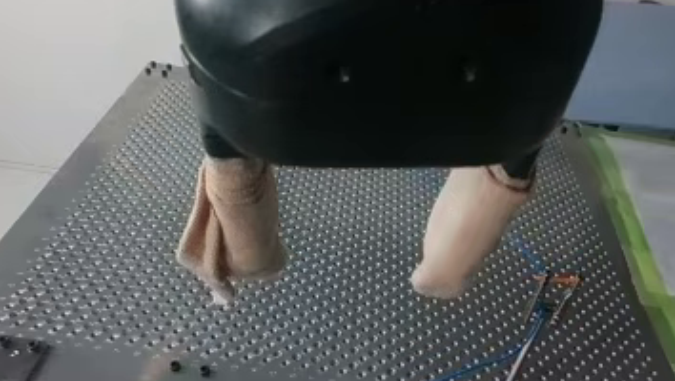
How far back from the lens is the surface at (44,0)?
I'd say 153.7 centimetres.
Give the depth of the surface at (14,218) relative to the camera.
Depth: 169.2 centimetres.
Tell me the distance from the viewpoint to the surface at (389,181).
Close to 88.2 centimetres.
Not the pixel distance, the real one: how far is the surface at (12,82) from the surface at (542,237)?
Straight line: 155.7 centimetres.
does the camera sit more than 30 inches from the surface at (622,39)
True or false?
true
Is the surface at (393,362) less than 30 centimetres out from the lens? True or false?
false
